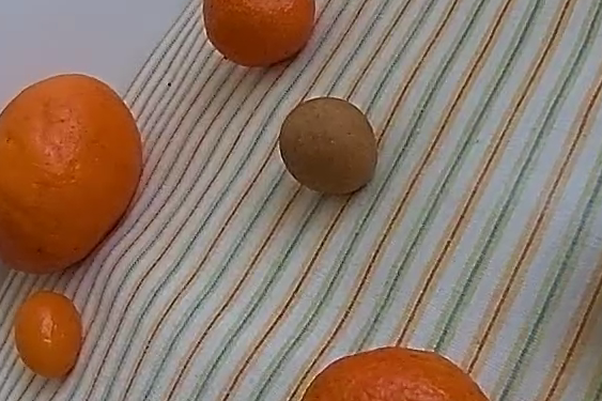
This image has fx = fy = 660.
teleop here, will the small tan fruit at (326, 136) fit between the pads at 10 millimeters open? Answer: No.
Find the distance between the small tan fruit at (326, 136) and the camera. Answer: 158 millimeters.
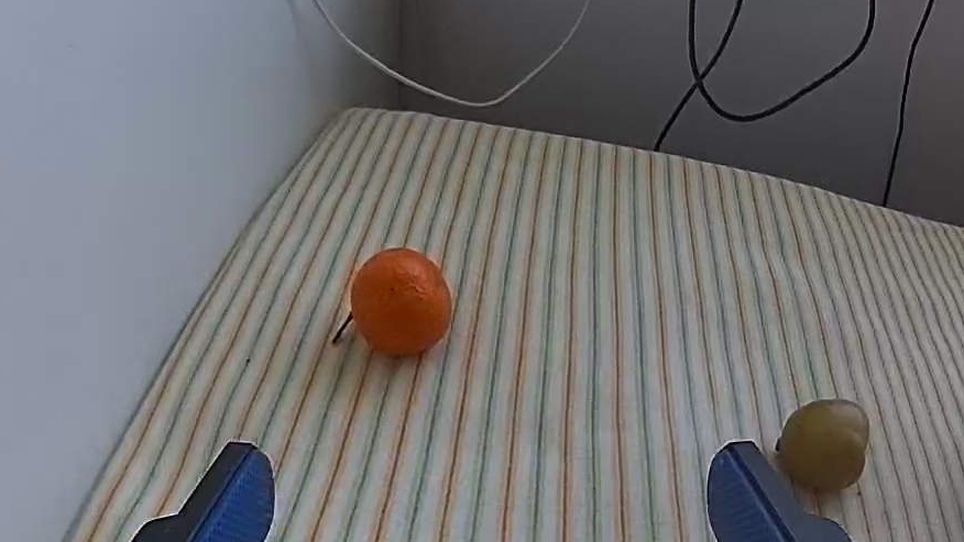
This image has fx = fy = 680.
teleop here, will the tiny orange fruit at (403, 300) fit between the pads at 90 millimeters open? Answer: Yes.
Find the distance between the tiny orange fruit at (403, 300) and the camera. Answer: 226 millimeters.
